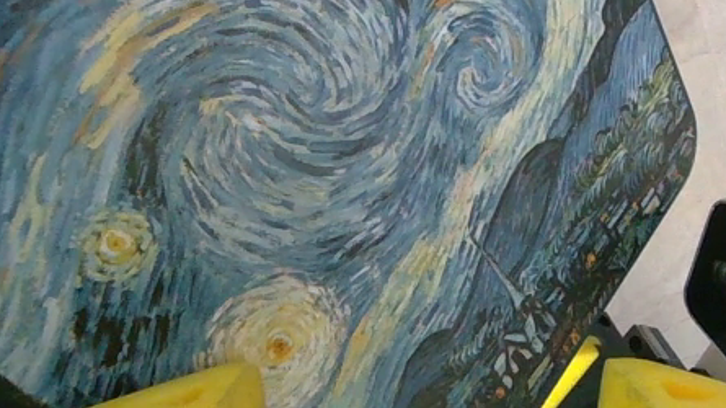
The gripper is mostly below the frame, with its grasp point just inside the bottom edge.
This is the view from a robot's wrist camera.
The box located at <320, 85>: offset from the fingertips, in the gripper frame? 1.6 cm left, then 3.9 cm up, then 2.2 cm forward
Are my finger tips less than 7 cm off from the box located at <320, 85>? yep
